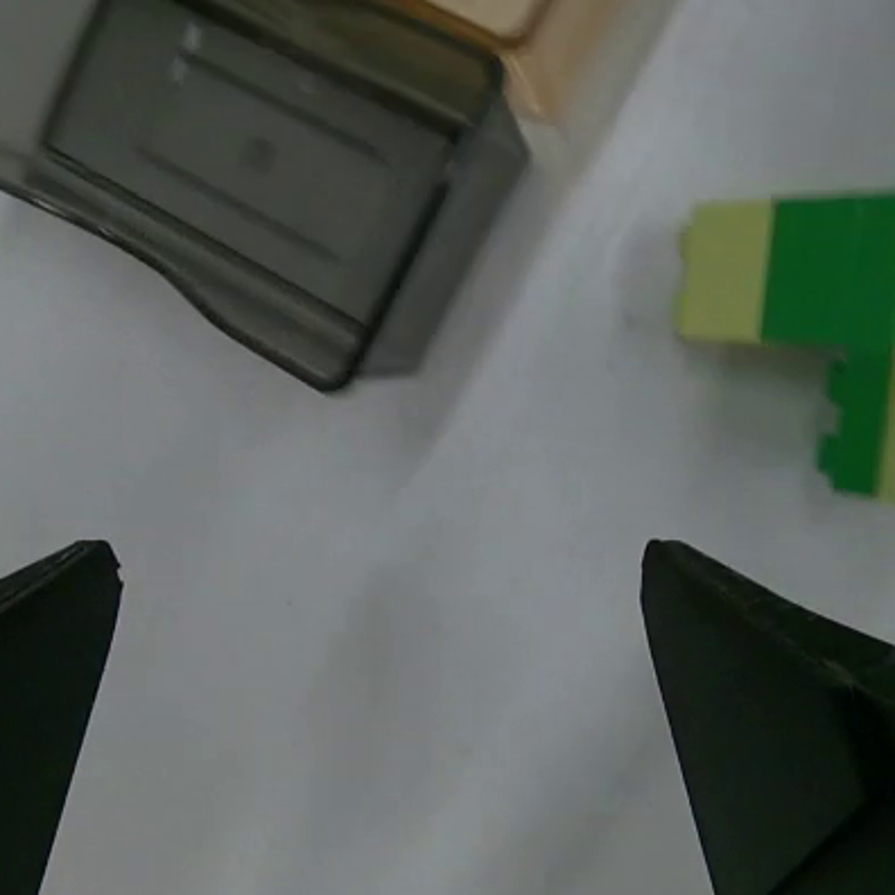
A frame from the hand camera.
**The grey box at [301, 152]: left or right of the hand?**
left

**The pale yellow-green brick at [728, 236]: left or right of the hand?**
right

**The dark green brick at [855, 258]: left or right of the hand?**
right

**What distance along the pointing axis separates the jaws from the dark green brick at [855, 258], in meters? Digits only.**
0.068

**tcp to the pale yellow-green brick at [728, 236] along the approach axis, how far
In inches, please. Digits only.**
3.4

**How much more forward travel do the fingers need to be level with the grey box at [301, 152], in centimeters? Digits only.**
15.5

